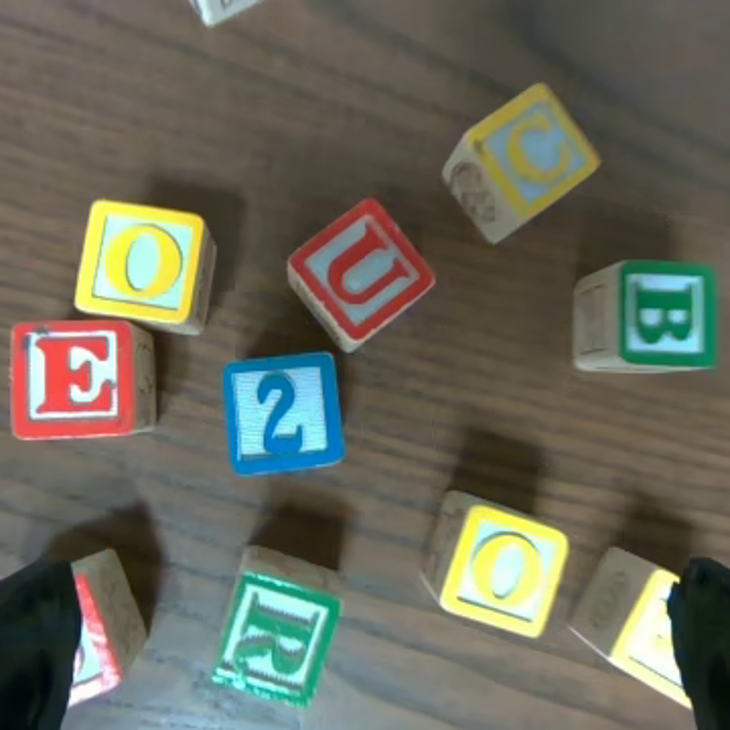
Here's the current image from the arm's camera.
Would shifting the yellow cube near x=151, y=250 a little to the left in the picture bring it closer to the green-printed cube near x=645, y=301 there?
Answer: No
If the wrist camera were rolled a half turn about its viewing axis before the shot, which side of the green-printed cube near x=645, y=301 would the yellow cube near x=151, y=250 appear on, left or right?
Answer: Right
